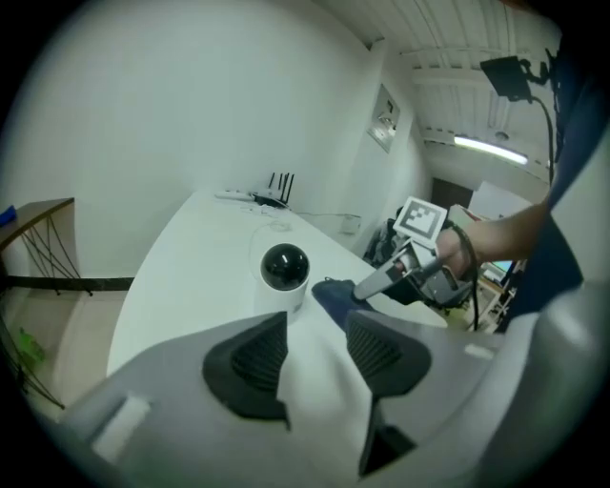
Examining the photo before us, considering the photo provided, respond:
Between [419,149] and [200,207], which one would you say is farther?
[419,149]

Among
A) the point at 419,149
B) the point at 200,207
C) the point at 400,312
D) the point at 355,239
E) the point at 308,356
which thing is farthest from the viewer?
the point at 419,149

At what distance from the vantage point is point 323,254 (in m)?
0.44

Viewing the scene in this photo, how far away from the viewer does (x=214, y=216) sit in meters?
0.48

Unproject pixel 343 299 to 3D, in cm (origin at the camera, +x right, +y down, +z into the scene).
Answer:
(5.7, 9.7, 22.4)

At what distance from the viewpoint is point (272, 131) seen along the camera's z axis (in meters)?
0.81

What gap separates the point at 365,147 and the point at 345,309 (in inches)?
51.84

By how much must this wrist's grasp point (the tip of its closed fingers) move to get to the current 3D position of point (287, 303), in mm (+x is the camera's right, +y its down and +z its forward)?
(-35, 23, 56)

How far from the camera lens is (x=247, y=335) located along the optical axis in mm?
62

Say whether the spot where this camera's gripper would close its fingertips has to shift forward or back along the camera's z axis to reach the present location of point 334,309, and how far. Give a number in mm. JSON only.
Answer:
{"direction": "forward", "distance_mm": 109}

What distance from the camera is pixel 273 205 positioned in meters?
0.82

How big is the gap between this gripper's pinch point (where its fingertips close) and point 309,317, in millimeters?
118

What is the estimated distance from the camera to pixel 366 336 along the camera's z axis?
7.2cm

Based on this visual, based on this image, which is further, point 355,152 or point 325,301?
point 355,152

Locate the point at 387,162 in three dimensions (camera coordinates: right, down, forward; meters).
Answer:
(0.838, -0.853, 1.308)

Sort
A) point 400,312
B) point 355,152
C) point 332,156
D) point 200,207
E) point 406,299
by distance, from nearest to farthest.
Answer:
1. point 406,299
2. point 400,312
3. point 200,207
4. point 355,152
5. point 332,156

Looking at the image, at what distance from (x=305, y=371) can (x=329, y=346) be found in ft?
0.16

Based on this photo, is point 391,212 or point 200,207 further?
point 391,212

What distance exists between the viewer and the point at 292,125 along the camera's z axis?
2.821 feet

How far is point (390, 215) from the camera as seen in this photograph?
224.1cm

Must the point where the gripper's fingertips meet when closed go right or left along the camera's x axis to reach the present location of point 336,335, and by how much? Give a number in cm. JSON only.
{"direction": "right", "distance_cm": 3.2}

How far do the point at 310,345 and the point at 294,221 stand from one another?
23.09 inches

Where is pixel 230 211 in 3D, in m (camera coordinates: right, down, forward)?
(-0.353, -0.136, 0.578)

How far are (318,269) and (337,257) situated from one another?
0.377 feet

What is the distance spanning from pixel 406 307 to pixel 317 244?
33.4 centimetres

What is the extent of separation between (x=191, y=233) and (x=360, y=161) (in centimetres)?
128.0

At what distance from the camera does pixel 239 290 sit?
0.22 m
